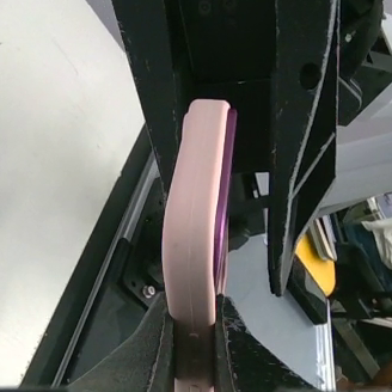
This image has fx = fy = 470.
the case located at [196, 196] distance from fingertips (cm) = 5
